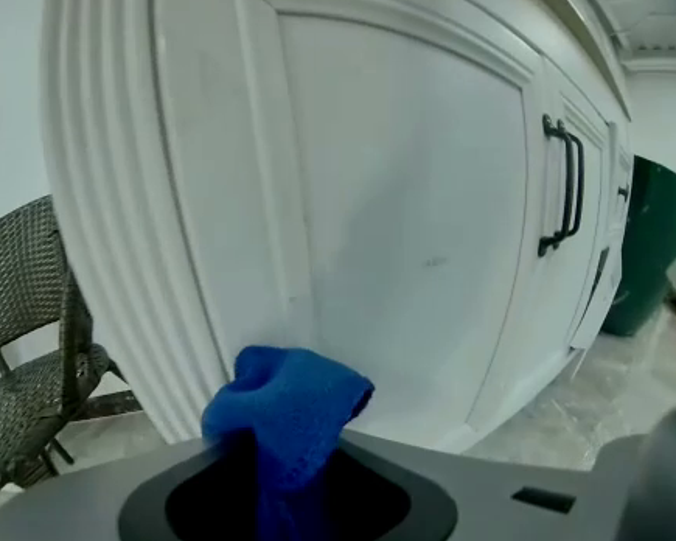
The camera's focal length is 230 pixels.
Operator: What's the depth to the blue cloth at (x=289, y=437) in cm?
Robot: 6.6 centimeters
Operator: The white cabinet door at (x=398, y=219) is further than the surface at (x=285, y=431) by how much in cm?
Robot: 5.9 centimeters
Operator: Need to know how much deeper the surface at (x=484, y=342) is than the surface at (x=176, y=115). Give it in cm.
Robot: 13.5 centimeters
